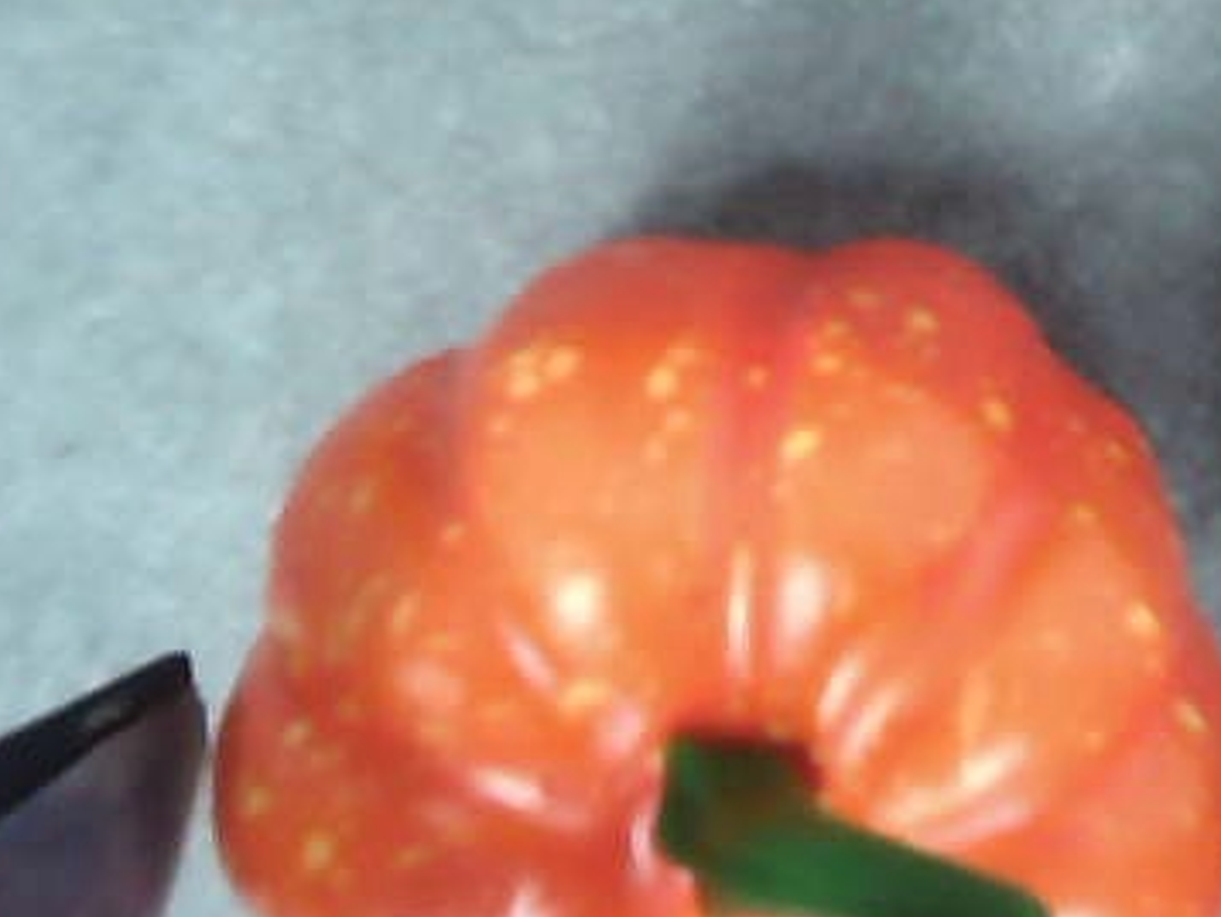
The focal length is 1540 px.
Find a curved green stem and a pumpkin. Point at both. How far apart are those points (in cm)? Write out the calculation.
Curved green stem: pixel (832, 867), depth ≈ 8.5 cm
Pumpkin: pixel (730, 692), depth ≈ 9.5 cm
Gap in the image plane ≈ 1.0 cm
Depth gap = 9.5 − 8.5 = 1.0 cm
Total distance = √(gap in the image plane² + depth gap²) = √(1.0² + 1.0²) = 1.4 cm
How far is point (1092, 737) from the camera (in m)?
0.098
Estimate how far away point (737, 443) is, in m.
0.099
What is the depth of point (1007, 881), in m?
0.095
